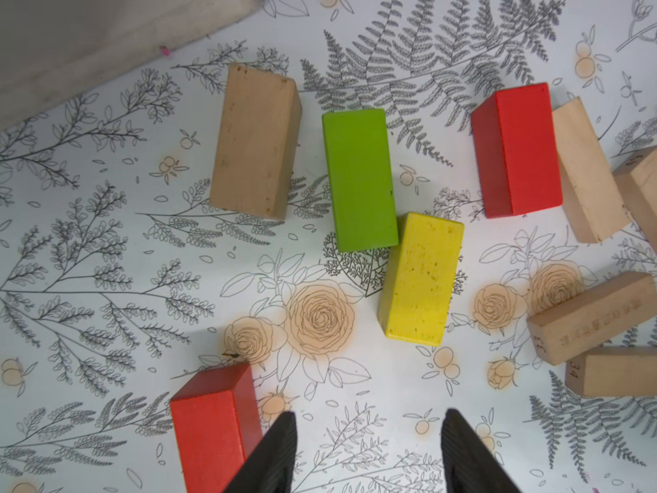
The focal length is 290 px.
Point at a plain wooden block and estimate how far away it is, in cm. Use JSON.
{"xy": [619, 304], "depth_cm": 17.2}
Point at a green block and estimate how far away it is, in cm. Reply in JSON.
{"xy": [353, 131], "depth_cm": 13.6}
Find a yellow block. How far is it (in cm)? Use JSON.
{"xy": [414, 304], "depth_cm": 14.4}
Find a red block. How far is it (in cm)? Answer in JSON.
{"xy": [518, 163], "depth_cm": 14.7}
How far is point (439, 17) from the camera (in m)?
0.17
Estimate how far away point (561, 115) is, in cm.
16.2
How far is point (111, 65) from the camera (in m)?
0.15
